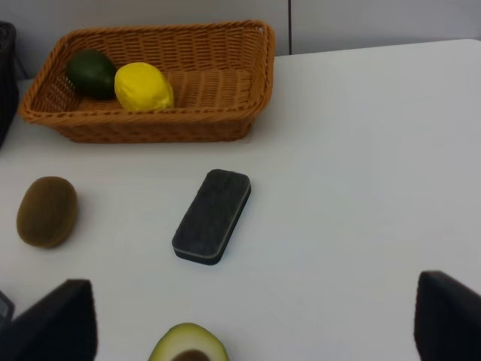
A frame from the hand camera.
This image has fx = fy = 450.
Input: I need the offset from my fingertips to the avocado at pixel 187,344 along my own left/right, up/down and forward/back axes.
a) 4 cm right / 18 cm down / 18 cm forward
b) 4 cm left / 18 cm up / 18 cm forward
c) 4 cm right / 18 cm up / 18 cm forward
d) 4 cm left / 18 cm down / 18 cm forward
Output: d
